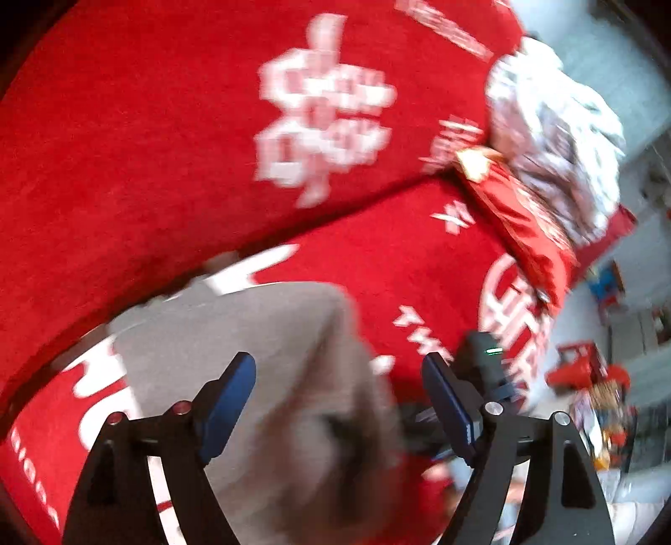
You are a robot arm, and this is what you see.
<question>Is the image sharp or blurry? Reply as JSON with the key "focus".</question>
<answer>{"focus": "blurry"}</answer>
<question>For this image, is the camera closer to the point at column 506, row 226 or not, when compared with the point at column 369, row 99? Return JSON.</question>
<answer>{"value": false}</answer>
<question>whether the point at column 396, row 152 is farther from the viewer than the point seen at column 269, row 377
Return JSON.</question>
<answer>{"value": true}</answer>
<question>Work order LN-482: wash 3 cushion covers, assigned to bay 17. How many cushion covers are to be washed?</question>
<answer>The work order lists 3 cushion covers to be washed.</answer>
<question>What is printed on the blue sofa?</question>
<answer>The sofa is red, with white characters.</answer>
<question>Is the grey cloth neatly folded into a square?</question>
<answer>No, it is lying loose and rumpled.</answer>
